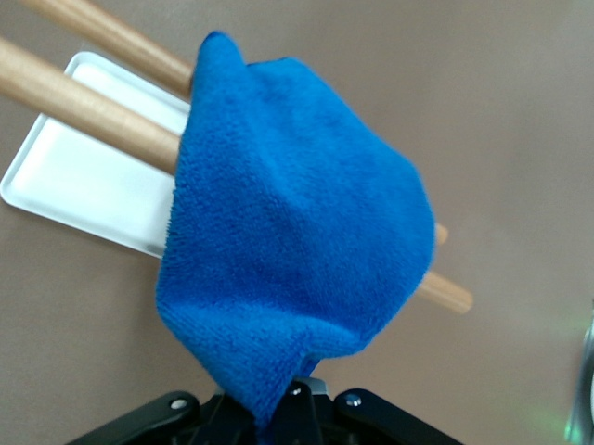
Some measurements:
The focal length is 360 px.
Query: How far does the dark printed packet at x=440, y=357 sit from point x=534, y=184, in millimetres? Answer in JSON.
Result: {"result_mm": null}
